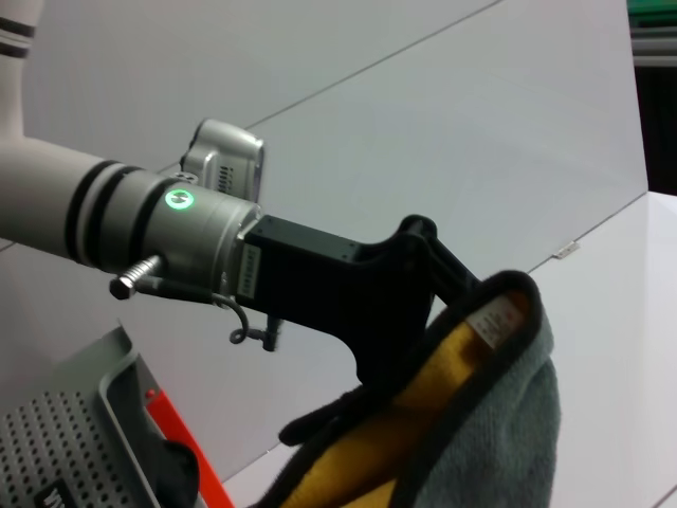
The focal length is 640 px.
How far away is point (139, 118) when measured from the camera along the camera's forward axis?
24.76 inches

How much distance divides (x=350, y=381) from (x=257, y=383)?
137mm

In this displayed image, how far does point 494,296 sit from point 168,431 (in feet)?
1.63

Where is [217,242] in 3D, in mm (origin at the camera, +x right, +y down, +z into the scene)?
(-62, -6, 307)

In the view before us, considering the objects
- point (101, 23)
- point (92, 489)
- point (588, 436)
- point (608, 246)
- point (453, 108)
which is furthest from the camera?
point (608, 246)

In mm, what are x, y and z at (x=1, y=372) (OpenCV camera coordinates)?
(-337, 113, 633)

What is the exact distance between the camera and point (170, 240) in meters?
0.31

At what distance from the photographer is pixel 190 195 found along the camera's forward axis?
31.9 cm

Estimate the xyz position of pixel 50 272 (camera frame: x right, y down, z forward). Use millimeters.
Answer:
(-288, 16, 630)

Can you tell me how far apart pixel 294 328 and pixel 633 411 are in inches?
15.31

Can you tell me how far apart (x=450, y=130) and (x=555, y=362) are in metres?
0.32

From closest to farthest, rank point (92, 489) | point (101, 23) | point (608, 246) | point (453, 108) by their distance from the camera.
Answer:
point (92, 489) < point (101, 23) < point (453, 108) < point (608, 246)

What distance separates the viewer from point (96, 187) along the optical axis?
0.32m

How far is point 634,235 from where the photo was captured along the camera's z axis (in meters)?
0.98

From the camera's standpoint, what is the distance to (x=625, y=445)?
658 millimetres

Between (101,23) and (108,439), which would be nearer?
(108,439)

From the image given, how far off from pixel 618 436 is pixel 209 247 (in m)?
0.54

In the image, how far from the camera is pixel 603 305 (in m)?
0.86

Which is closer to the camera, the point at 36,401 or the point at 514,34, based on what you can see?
the point at 36,401

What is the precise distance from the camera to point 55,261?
24.88 inches

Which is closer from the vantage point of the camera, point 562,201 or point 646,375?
point 646,375

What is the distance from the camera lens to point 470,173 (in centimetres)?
88.1
